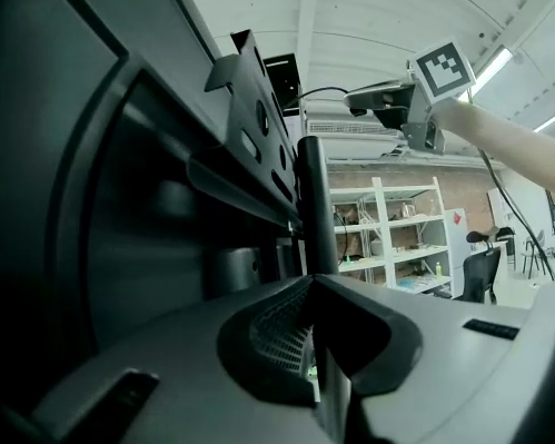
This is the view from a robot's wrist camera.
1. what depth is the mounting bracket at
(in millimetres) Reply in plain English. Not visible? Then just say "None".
90 mm.
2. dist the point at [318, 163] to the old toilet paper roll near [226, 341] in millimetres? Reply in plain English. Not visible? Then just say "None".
None
